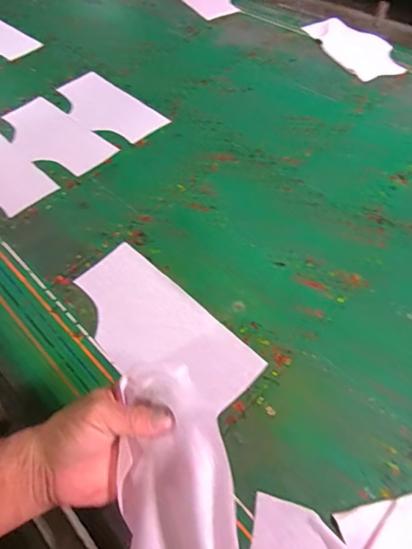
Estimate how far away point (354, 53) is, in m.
1.123
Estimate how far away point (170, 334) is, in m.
0.645
